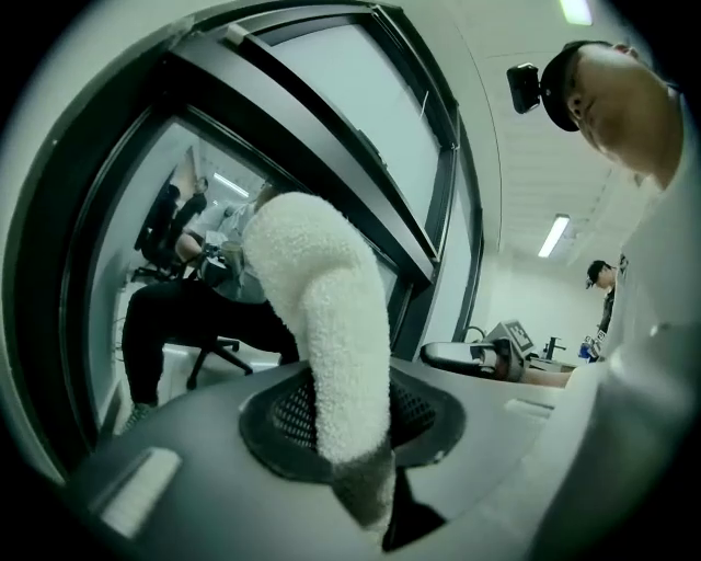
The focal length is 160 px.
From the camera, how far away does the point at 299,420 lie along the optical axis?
7.5cm

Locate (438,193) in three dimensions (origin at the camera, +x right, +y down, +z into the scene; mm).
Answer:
(440, -425, 725)

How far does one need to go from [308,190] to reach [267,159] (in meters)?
0.10

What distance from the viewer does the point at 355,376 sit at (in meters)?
0.07

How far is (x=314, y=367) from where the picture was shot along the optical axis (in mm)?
81

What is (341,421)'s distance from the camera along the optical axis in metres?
0.07

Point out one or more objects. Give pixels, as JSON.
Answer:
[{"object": "swivel chair", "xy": [209, 345]}, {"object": "person", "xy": [164, 319]}]

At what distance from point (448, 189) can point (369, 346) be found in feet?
3.01

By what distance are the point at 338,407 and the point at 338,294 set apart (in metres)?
0.06

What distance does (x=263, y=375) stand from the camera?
0.07 metres

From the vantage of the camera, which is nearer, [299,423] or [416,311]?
[299,423]

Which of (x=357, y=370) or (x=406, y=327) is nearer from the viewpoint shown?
(x=357, y=370)

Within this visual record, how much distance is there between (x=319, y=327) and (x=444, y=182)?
0.97m

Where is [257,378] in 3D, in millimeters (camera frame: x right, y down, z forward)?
(-46, 50, 67)

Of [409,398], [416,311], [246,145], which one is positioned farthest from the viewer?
[416,311]

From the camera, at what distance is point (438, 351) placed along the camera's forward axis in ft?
0.63

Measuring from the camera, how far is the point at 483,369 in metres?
0.17

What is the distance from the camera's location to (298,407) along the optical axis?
7.5 centimetres
